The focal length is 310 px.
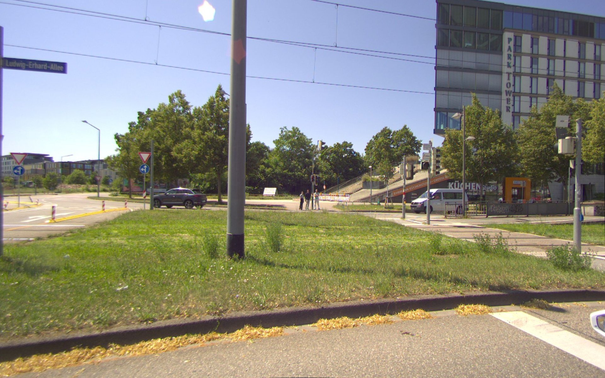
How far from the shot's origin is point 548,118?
112 feet

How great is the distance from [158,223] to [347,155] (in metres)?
64.0

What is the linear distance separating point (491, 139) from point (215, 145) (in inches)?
1084

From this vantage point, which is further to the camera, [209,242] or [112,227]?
[112,227]

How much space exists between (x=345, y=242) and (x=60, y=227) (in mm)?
8858

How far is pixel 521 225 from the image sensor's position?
49.4 ft

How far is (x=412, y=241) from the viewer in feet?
29.9

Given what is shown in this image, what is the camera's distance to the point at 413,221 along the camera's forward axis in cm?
1591

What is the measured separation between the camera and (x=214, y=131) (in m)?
33.2

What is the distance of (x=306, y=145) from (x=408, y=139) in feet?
81.2

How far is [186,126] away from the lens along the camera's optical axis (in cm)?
3839

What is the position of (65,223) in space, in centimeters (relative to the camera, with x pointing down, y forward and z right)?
(109, 1090, -840)

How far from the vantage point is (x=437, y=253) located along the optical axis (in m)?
7.27

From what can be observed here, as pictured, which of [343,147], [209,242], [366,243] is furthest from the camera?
[343,147]

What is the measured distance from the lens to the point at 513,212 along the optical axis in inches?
760

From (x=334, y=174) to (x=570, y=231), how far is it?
187 ft

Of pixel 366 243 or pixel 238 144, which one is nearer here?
pixel 366 243

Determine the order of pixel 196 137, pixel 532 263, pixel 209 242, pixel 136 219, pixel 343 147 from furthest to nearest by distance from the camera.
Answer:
pixel 343 147
pixel 196 137
pixel 136 219
pixel 209 242
pixel 532 263

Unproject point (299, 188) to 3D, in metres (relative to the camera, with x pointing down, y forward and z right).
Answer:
(-0.66, 77.03, -1.31)

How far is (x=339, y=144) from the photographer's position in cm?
7190

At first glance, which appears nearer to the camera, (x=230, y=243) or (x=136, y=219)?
(x=230, y=243)

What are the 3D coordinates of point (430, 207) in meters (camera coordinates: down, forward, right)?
(1.32, 26.72, 10.81)

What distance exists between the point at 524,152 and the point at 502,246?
34063mm
